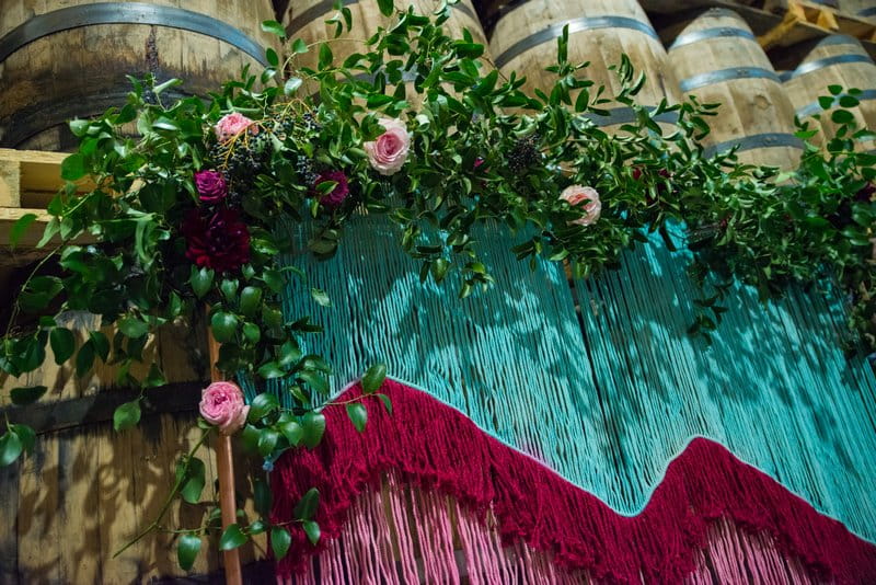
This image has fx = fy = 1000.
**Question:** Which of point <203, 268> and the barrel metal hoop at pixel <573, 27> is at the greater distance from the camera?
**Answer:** The barrel metal hoop at pixel <573, 27>

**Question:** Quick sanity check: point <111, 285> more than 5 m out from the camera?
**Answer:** No

